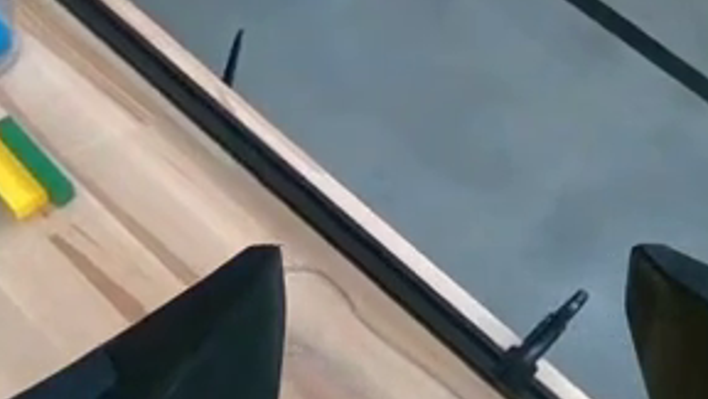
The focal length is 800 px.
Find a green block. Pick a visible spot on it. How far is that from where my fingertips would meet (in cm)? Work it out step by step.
Where the fingertips would meet: at (471, 276), depth ≈ 10.9 cm
Green block: at (50, 176), depth ≈ 57.2 cm
Forward = object depth - fingertip depth = 57.2 - 10.9 = 46.3 cm
Right of the fingertips ≈ -25.6 cm
Down from the fingertips ≈ 0.8 cm
Total distance = √(forward² + right² + down²) = √(46.3² + (-25.6)² + 0.8²) = 52.9 cm
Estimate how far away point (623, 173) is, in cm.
181.2
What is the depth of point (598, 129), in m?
1.868
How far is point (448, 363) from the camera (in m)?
0.569
